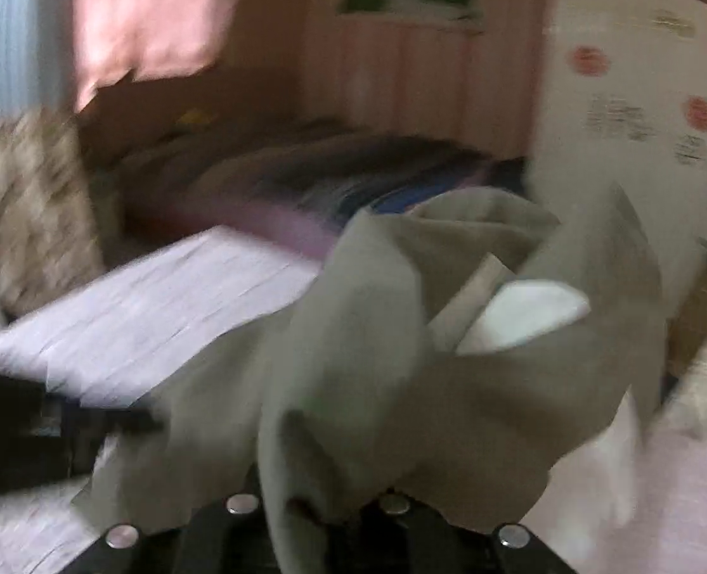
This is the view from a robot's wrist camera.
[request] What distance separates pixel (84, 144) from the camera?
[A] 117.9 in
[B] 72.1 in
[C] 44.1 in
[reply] [B]
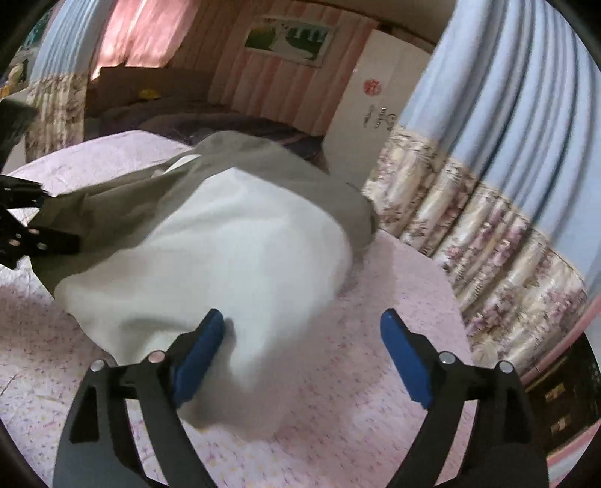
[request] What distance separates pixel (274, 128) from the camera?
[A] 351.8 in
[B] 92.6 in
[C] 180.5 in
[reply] [B]
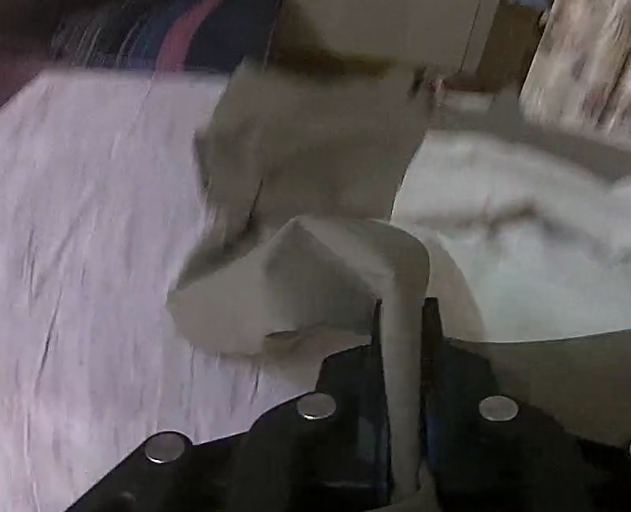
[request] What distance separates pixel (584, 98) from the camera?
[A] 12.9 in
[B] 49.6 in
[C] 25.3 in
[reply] [C]
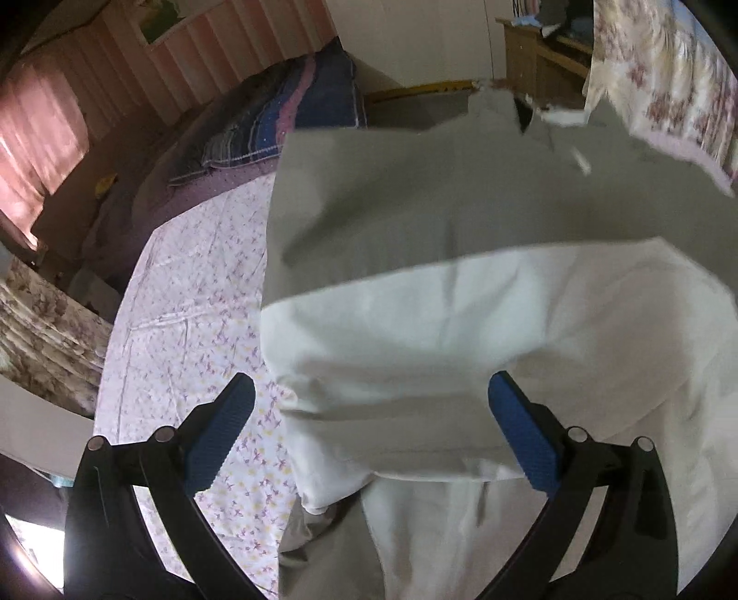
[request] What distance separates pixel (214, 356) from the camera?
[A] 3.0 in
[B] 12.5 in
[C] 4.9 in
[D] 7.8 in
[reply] [D]
